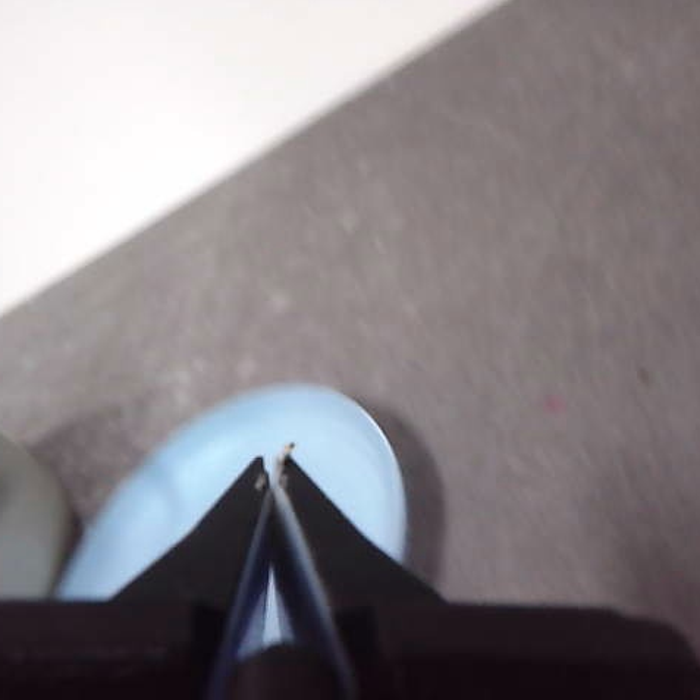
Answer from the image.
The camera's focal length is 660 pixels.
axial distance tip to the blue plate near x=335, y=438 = 18.5 cm
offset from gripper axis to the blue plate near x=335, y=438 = 3.3 cm to the right / 9.5 cm down
